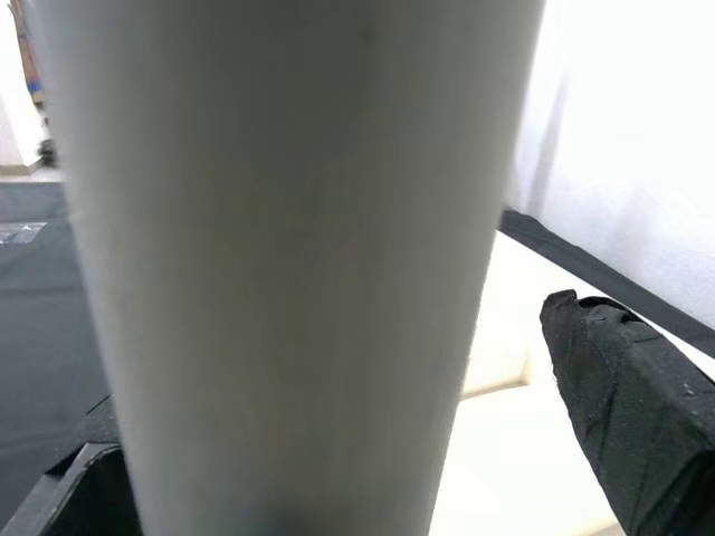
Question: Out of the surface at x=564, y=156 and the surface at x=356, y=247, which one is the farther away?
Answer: surface at x=564, y=156

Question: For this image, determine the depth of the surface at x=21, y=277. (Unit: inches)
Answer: 18.5

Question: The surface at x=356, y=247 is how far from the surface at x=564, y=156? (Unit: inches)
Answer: 24.2

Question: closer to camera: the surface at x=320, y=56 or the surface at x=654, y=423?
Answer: surface at x=320, y=56

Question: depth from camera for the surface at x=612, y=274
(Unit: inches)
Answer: 20.4

